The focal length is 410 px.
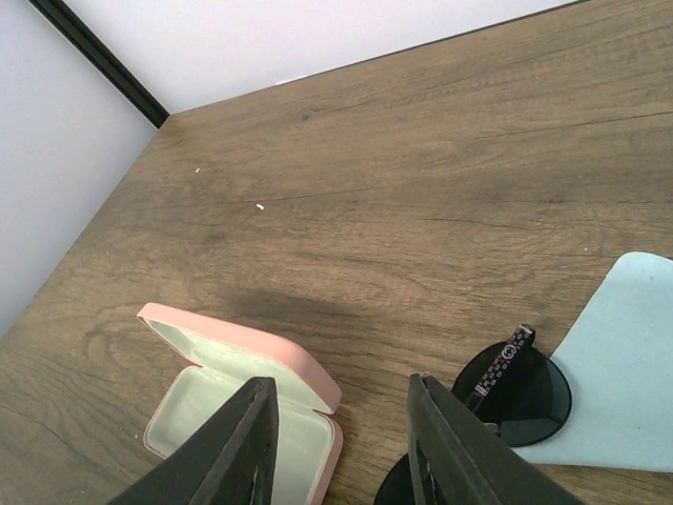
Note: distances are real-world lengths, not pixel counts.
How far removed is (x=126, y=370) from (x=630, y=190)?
448 mm

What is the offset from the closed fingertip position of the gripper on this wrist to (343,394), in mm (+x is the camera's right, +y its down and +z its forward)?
(4, 61, 182)

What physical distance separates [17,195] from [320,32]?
0.53 m

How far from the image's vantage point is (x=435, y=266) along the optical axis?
30.0 cm

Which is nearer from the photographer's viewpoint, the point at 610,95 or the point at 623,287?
the point at 623,287

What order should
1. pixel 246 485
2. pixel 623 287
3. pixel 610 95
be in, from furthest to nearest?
pixel 610 95 → pixel 623 287 → pixel 246 485

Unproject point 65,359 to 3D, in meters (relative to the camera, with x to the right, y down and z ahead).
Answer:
(-0.309, 0.123, 0.467)

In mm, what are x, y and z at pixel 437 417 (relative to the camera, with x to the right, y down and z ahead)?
(19, 30, 74)

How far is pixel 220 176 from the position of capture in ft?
1.77

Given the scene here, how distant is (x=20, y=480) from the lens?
1.262ft

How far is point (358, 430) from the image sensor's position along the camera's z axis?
0.846ft

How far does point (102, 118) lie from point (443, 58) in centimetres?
61.8

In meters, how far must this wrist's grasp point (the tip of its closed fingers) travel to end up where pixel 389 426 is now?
0.17

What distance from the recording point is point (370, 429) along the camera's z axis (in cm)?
25.5

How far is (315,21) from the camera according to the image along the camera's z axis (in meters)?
0.53

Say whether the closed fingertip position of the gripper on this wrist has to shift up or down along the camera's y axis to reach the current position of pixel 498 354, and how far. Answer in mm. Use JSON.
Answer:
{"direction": "down", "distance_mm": 23}

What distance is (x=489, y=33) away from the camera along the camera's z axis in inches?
17.16

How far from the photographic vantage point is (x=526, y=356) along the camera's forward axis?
22.7 cm

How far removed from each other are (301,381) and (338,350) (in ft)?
0.26

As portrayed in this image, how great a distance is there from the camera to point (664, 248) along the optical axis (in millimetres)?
232

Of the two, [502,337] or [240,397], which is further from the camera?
[502,337]

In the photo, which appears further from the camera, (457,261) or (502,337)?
(457,261)

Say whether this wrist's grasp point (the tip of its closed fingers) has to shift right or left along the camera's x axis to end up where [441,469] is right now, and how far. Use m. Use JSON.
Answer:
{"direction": "right", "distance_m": 0.017}

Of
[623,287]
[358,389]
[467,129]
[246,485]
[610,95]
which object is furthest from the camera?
[467,129]

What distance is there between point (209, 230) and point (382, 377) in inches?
11.47

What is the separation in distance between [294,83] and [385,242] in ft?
1.19

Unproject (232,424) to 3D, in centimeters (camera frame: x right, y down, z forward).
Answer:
(-1.7, 2.9, 7.0)
